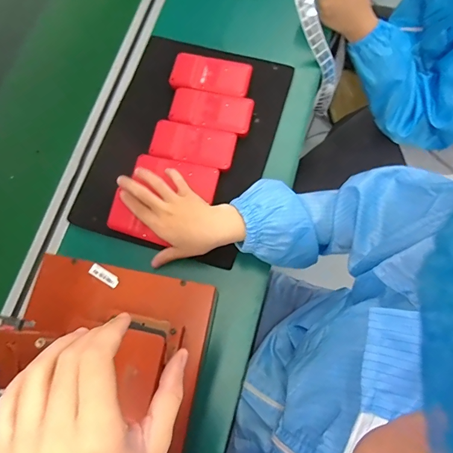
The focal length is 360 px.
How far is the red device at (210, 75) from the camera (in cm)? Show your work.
Endpoints: (171, 69), (250, 80)
Physical span ~ 12.7 cm
Span in the image = sqrt((250 - 171)**2 + (80 - 69)**2) = 80 px
Depth = focal length * physical span / span in the image = 360 * 12.7 / 80 = 57.1 cm
